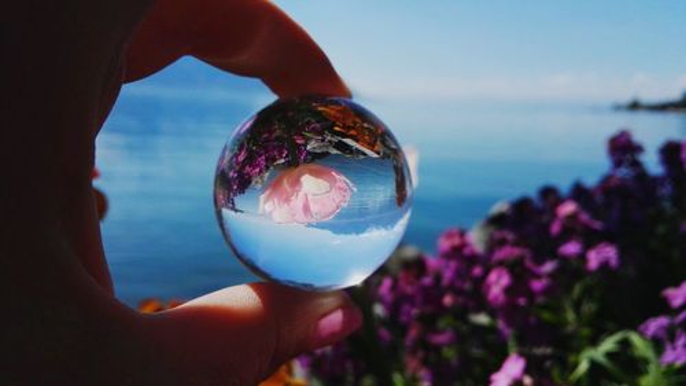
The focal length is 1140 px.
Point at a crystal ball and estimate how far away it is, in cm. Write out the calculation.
Position in the image: (313, 193)
Opposite edges: (216, 176), (409, 209)
Apparent size = √((409 − 216)² + (209 − 176)²) = 196 px
True size ≈ 5.0 cm
Distance = focal length × true size / apparent size = 1140 × 5.0 / 196 = 29.1 cm
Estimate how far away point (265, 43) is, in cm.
35.1
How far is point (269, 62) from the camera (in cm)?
35.6
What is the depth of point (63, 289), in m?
0.238
